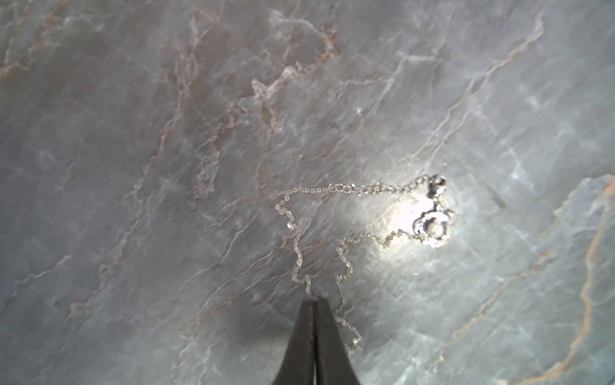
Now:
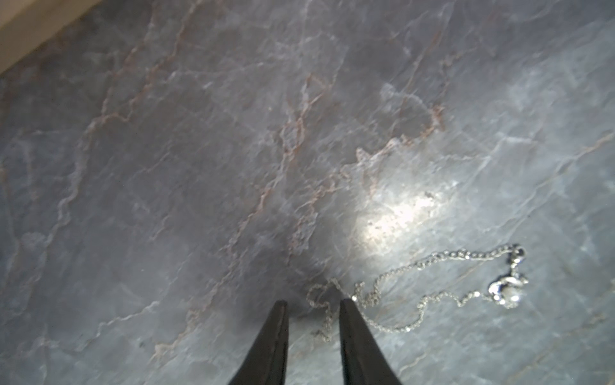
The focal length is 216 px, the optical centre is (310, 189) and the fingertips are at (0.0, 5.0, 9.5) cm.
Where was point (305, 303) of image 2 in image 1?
[218, 252]
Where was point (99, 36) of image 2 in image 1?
out of view
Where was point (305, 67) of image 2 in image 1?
[192, 1]
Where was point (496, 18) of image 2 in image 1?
out of view
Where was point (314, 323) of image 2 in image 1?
[229, 273]
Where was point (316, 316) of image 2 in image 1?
[231, 266]
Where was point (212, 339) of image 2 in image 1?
[126, 296]
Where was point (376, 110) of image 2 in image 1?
[267, 39]
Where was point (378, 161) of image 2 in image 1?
[275, 91]
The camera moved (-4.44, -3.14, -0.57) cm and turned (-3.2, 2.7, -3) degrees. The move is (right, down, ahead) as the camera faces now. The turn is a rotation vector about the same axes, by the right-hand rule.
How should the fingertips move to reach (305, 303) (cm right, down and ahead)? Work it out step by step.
In image 1: (218, 252)
Lens distortion: small
Without the rotation = (218, 252) rotated by (3.2, -2.7, 3) degrees = (204, 235)
Parallax in x = 204 - 305 = -101 px
Pixels from centre = 204 - 310 = -106 px
Depth = (focal length · move right - pixels from centre · move ahead) / parallax = (216 · (-4.44) - (-106) · (-0.57)) / (-101) = (-959.04 - 60.42) / (-101) = -1019.46 / (-101) = 10.1 cm
Right of the camera ≈ -0.2 cm
Down from the camera ≈ 5.0 cm
Offset = (right, down, depth) - fingertips = (-0.2, 5.0, 10.1) - (0.0, 5.0, 9.5) = (-0.2, 0.0, 0.6) cm
Between the fingers? maybe
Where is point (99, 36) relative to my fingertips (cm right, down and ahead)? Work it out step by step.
In image 1: out of view, so can't triangulate
Estimated depth ≈ 8.0 cm
Right of the camera ≈ -7.9 cm
Down from the camera ≈ -5.3 cm
Offset = (right, down, depth) - fingertips = (-7.9, -5.3, 8.0) - (0.0, 5.0, 9.5) = (-7.9, -10.3, -1.5) cm
Between the fingers? no
